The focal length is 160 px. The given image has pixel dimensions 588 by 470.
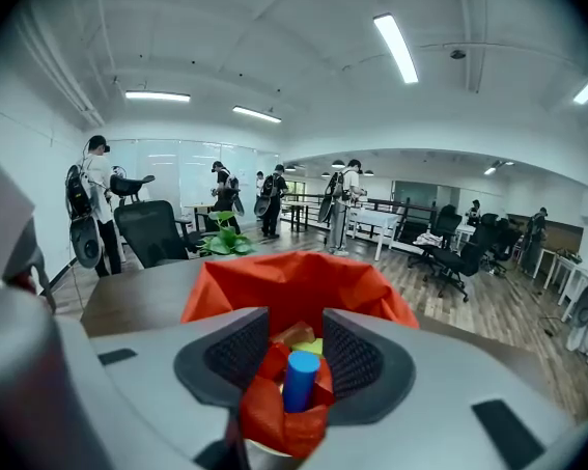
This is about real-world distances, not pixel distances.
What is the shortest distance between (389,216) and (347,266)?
9.100 feet

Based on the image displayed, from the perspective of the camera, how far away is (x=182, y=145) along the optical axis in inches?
120.97

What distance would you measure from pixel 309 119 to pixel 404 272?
182.40 inches

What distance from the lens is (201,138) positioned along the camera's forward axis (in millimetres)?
3327

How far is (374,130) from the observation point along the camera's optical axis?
111.47 inches

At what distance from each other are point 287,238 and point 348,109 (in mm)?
3527

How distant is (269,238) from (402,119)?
3.85 m

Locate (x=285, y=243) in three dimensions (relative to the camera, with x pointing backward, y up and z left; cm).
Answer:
(-318.0, -17.0, 17.1)

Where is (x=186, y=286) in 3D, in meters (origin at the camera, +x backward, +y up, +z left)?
(-0.437, -0.170, 0.351)

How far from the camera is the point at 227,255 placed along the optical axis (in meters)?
0.47

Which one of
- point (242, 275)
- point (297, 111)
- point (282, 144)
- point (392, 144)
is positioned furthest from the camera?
point (282, 144)

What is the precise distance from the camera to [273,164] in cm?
493.8

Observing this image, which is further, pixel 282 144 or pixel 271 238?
pixel 282 144

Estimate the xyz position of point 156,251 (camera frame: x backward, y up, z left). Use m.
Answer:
(-0.812, -0.109, 0.887)

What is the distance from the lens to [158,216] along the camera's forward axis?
0.91 meters

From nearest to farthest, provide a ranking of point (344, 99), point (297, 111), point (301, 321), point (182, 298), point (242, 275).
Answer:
point (242, 275)
point (301, 321)
point (182, 298)
point (344, 99)
point (297, 111)

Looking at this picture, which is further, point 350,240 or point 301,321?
point 350,240

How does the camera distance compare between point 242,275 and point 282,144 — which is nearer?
point 242,275

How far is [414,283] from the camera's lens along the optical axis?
173.9cm

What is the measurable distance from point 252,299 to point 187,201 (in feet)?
14.28

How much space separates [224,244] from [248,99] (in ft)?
15.16

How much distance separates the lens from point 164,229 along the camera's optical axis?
938 millimetres

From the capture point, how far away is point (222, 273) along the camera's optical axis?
0.14 metres
